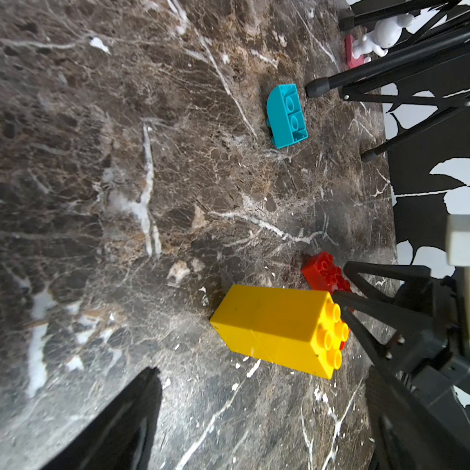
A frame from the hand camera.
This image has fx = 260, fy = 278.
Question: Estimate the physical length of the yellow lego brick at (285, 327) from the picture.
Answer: Probably 82 millimetres.

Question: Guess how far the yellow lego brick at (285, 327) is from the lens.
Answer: 144 millimetres.

